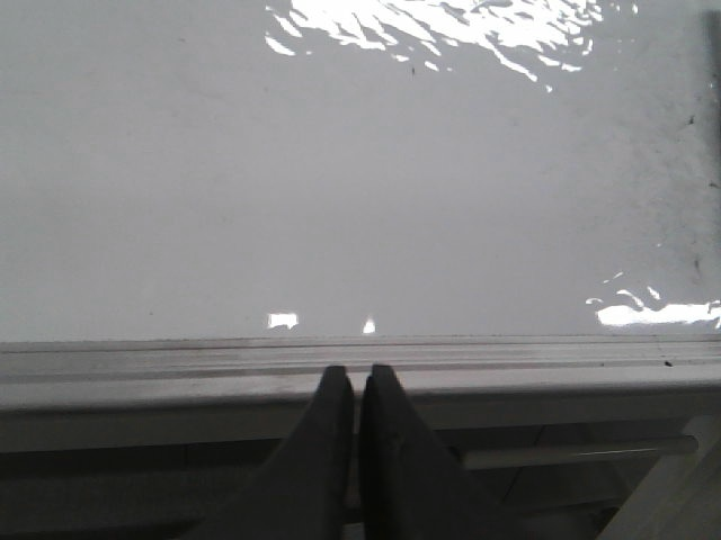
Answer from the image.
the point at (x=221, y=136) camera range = 0.18 metres
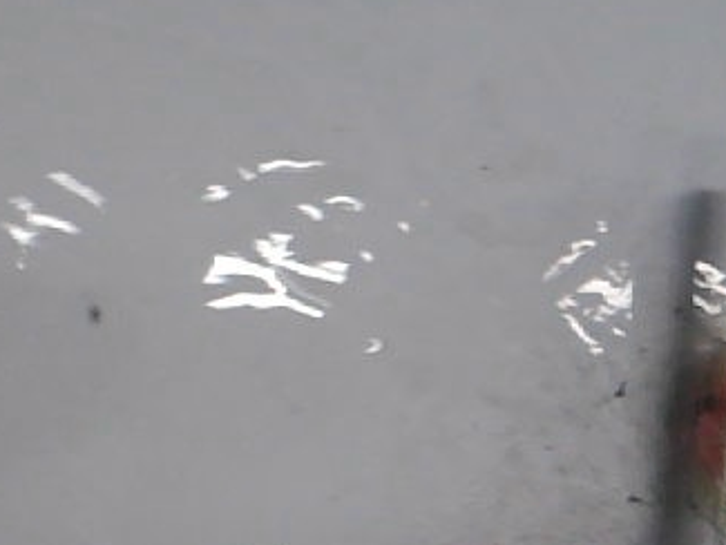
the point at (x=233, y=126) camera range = 0.20 metres
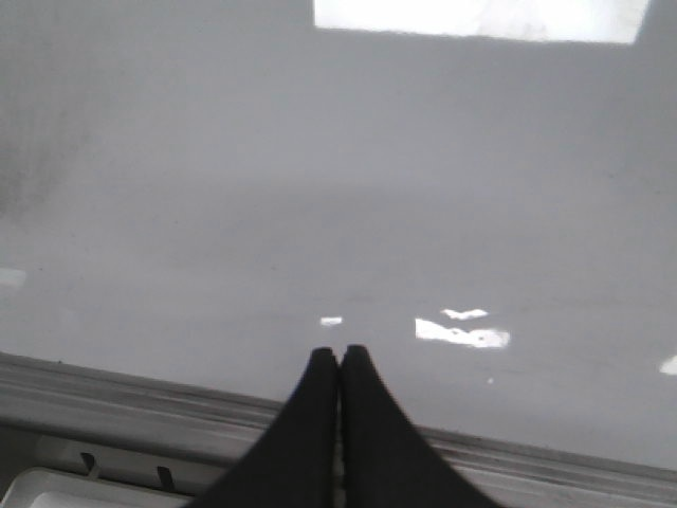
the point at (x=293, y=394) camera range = 0.09 metres
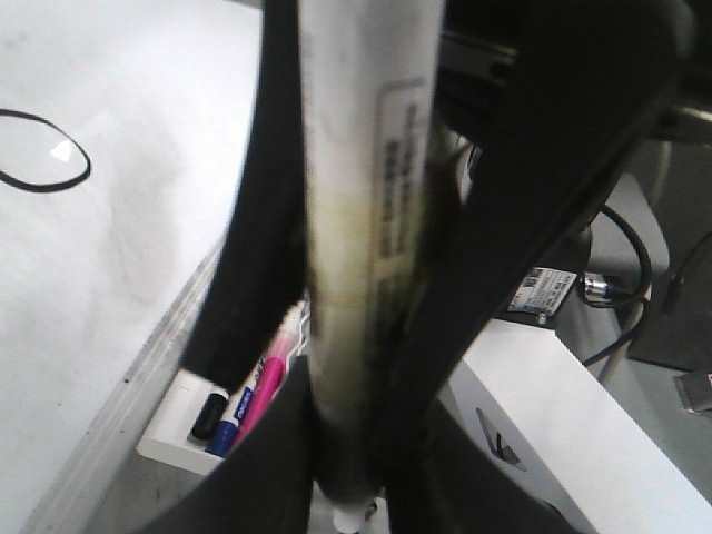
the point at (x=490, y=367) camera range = 0.45 metres
